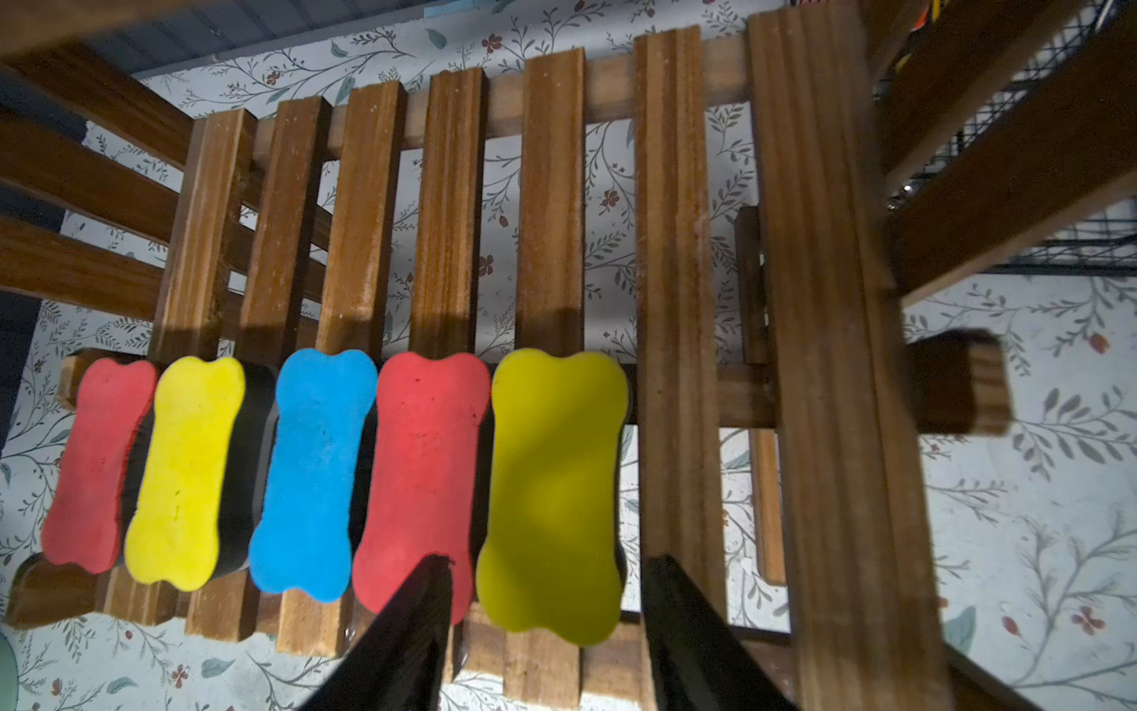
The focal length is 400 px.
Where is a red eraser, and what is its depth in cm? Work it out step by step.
Pixel: (432, 401)
Edge pixels: (371, 481), (473, 490)
Span in the image = √((473 − 371)² + (490 − 481)²) = 102 px
Actual span ≈ 3.2 cm
Distance = focal length × actual span / span in the image = 400 × 3.2 / 102 = 12.5 cm
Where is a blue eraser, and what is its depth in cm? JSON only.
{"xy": [325, 386], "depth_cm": 13.3}
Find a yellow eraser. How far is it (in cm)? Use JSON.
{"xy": [172, 537], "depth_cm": 13.4}
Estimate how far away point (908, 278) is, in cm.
11.4
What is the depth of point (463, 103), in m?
0.162
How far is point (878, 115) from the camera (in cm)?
12.7
